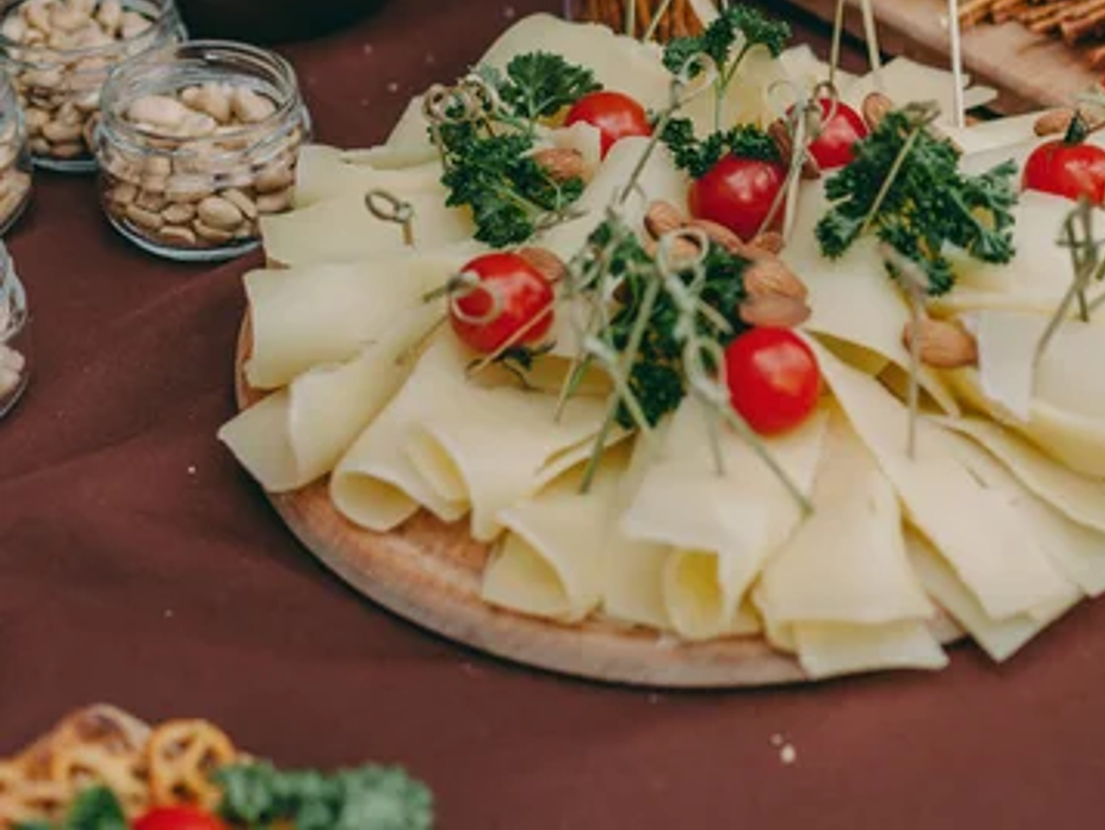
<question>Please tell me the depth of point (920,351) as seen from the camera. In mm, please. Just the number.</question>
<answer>925</answer>
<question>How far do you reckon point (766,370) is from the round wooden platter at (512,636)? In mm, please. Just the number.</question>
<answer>107</answer>
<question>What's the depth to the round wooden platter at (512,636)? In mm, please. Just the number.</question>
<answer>888</answer>
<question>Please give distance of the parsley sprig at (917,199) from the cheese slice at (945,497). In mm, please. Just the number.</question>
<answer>99</answer>
